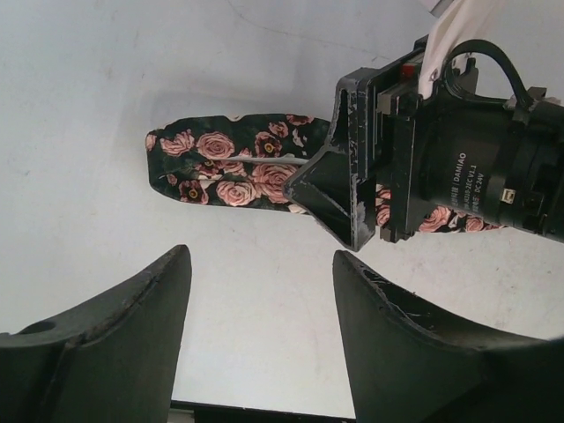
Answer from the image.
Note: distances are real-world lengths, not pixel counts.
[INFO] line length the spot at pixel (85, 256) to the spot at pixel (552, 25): 449 mm.
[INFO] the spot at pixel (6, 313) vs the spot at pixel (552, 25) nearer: The spot at pixel (6, 313).
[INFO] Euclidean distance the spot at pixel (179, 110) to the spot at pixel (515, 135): 215 mm.
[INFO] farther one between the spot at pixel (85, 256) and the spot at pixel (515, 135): The spot at pixel (85, 256).
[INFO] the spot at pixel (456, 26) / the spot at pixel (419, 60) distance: 20 mm.
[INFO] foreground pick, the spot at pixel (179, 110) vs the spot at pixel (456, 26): The spot at pixel (456, 26).
